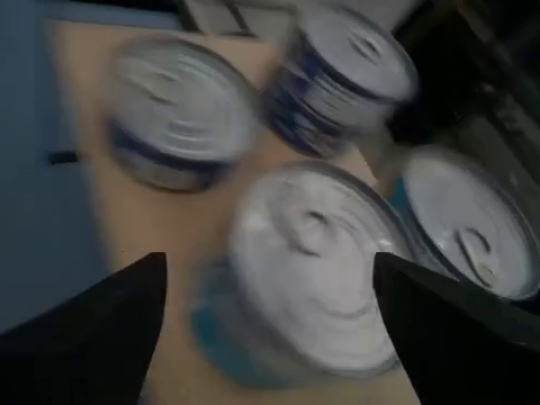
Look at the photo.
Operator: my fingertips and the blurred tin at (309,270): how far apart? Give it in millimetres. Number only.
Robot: 24
